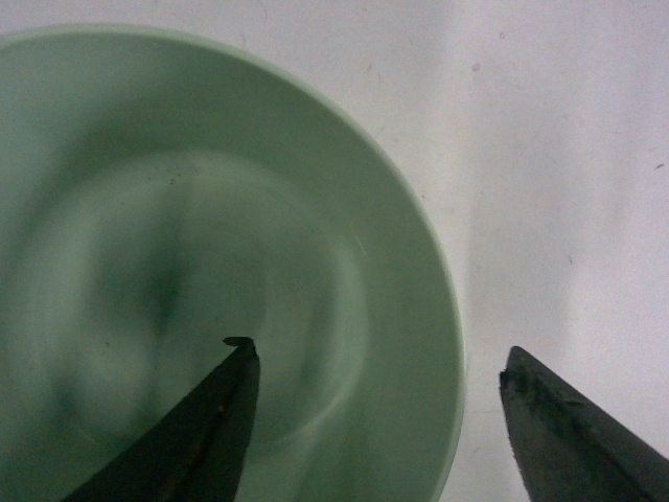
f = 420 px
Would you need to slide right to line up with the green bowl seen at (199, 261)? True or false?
false
